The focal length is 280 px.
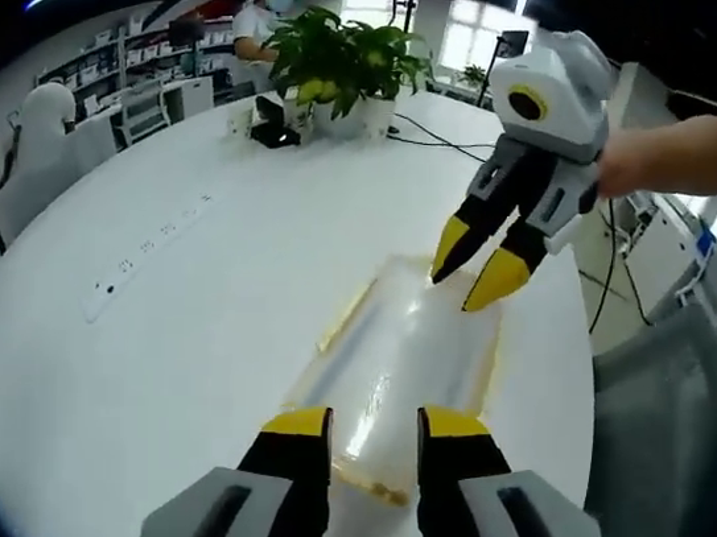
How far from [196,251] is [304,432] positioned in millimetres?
298

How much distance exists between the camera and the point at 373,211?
400mm

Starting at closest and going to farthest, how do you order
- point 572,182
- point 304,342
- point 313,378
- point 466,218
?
point 572,182 < point 466,218 < point 313,378 < point 304,342

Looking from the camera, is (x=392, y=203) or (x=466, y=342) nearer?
(x=466, y=342)

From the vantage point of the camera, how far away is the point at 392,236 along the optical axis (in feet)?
1.19

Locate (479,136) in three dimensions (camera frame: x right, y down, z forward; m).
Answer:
(0.414, -0.466, 0.829)

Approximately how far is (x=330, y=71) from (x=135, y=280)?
506 mm

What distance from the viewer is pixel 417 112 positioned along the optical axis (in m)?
0.93

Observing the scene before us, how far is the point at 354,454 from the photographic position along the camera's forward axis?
0.577ft

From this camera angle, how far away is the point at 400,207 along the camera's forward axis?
417mm

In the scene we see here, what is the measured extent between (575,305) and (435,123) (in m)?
0.77

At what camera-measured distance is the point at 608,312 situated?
1441 mm

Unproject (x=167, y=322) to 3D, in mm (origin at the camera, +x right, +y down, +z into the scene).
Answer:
(-198, 53, 235)

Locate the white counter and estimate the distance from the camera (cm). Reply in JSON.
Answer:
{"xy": [156, 348], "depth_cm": 21.3}

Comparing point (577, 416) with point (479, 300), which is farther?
point (577, 416)

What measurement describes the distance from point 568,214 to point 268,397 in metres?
0.25

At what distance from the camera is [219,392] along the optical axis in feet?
0.65

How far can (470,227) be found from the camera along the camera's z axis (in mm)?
179
